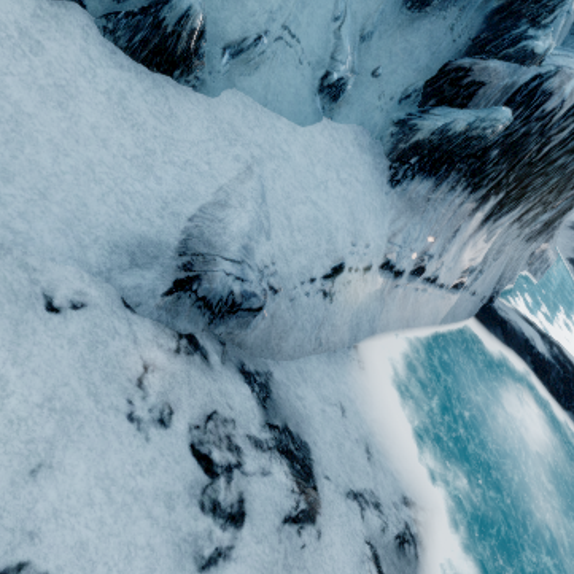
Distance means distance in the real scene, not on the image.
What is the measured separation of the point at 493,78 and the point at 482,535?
824 centimetres

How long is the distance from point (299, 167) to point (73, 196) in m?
3.72

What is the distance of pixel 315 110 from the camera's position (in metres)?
8.31

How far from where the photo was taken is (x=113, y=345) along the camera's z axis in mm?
4827

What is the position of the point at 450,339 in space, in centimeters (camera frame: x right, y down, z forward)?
(421, 140, 1325)

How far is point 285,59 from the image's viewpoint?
303 inches

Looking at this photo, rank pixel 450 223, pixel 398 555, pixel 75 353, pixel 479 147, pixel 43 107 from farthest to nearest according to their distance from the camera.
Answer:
1. pixel 450 223
2. pixel 479 147
3. pixel 398 555
4. pixel 43 107
5. pixel 75 353

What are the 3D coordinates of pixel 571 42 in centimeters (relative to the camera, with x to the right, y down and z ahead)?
(584, -500, 1105)

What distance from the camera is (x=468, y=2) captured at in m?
9.04

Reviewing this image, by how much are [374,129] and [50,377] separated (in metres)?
7.01

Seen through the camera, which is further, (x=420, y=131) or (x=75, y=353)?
(x=420, y=131)

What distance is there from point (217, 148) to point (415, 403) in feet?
20.7

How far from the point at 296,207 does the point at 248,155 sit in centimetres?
106

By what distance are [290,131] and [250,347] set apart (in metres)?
3.47

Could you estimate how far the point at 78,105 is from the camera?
5.44 metres

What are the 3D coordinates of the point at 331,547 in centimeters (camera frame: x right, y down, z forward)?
(50, 300, 567)

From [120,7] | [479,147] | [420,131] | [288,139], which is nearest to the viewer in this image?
[120,7]

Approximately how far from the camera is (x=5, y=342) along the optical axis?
4.14 metres

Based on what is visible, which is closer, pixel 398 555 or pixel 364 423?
pixel 398 555

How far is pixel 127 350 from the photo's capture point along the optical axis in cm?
490

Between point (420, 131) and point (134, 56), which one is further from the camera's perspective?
point (420, 131)

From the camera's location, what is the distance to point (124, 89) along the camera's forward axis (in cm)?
592

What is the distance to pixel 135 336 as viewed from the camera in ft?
16.6
